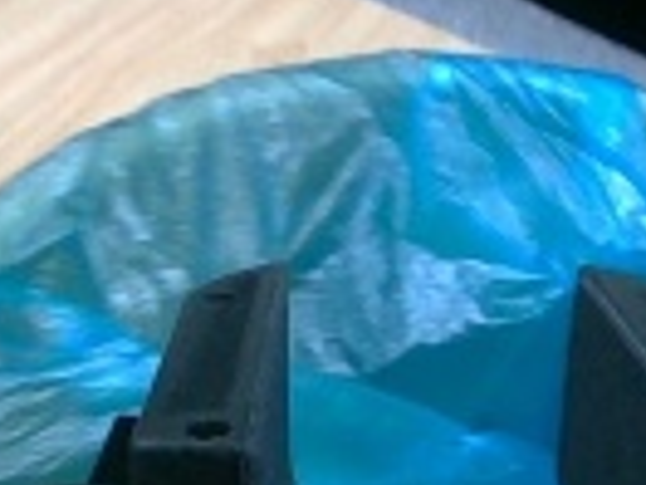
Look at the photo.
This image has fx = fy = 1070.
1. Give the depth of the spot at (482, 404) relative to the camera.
17.3 centimeters
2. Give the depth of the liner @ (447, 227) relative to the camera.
18.5 centimeters
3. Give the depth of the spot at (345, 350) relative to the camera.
17.3 centimeters
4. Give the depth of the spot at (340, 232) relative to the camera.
18.2 centimeters
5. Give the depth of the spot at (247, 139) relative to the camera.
18.5 centimeters
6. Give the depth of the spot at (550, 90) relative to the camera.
20.1 centimeters
